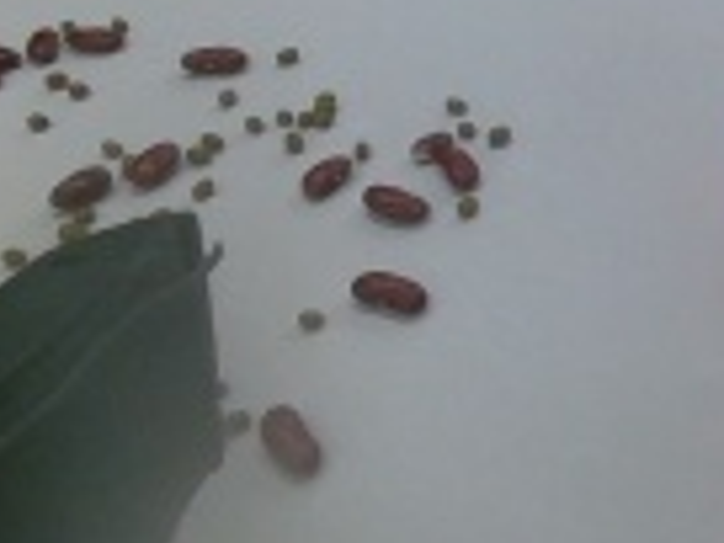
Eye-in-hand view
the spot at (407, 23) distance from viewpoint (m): 0.340
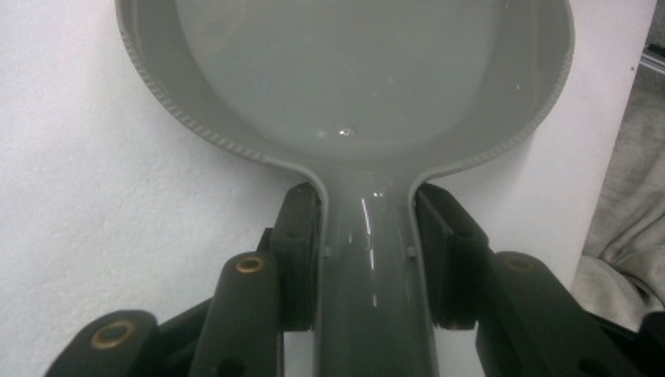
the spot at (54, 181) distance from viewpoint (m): 0.125
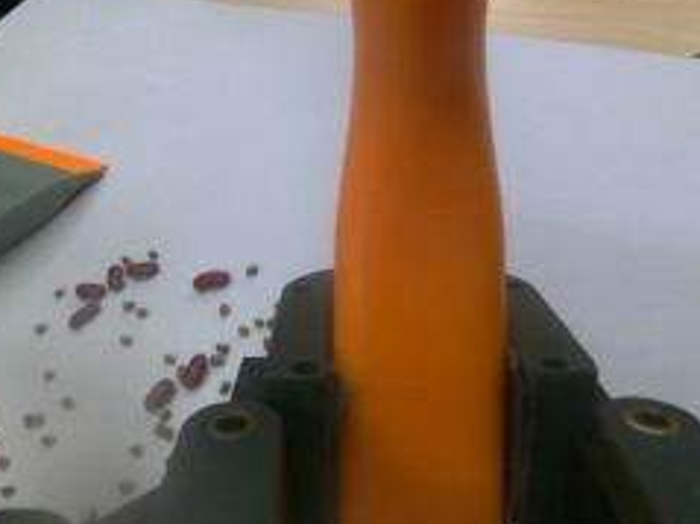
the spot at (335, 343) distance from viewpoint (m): 0.086
